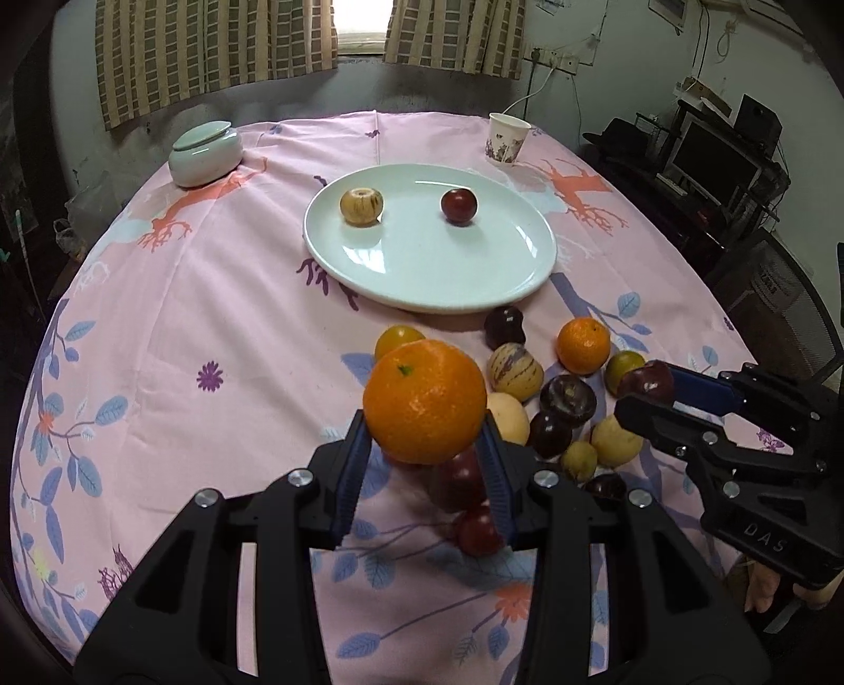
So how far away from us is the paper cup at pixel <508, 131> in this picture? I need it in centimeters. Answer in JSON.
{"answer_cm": 42.8}
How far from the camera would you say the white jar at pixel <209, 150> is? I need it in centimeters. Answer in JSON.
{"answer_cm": 36.5}
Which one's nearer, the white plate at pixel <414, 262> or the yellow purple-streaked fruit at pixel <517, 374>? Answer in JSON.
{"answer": "yellow purple-streaked fruit"}
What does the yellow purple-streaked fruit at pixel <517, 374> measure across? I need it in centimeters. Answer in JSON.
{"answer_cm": 3.5}
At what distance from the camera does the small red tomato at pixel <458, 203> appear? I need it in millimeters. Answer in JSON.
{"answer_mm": 325}
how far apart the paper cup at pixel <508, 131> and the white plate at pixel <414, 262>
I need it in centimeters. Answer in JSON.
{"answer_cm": 31.7}
